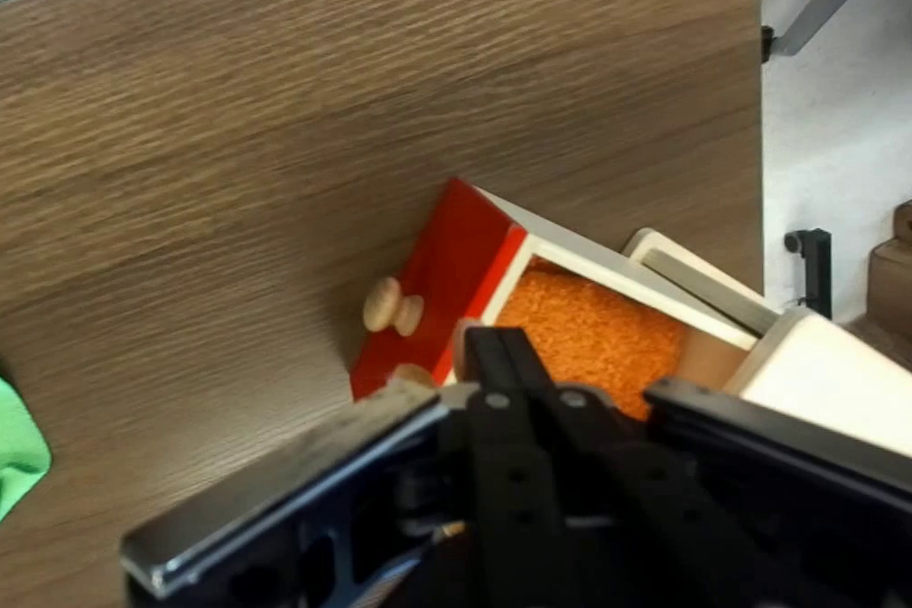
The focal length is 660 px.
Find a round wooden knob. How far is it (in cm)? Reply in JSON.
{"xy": [395, 310], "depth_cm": 29.7}
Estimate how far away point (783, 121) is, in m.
1.14
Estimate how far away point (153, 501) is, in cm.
35.3
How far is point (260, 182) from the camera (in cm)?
29.7
